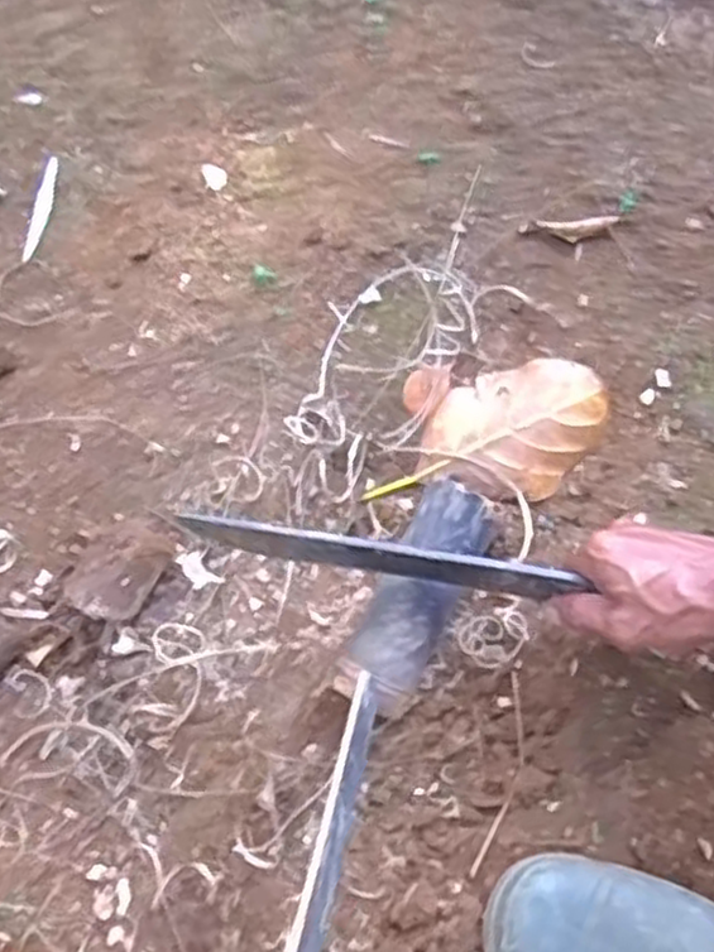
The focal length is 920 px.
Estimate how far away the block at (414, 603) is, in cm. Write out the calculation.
Edges: (458, 483), (347, 696)
Physical size ~ 14.4 cm
Apparent size = sqrt((458 - 347)**2 + (696 - 483)**2) = 240 px
Distance from the camera = focal length * physical size / apparent size = 920 * 14.4 / 240 = 55.2 cm
